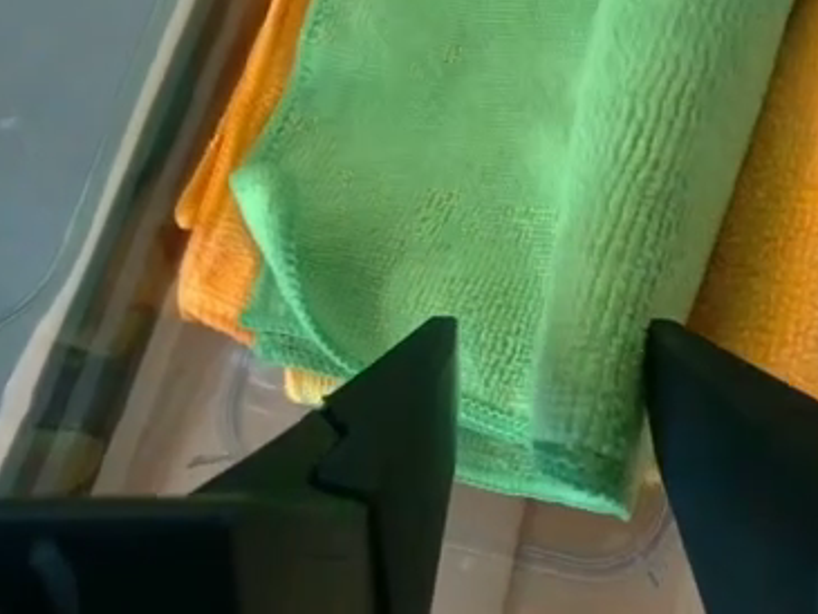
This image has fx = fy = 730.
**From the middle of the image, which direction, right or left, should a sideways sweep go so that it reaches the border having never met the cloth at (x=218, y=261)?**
right

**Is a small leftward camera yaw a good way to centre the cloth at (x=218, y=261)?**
yes

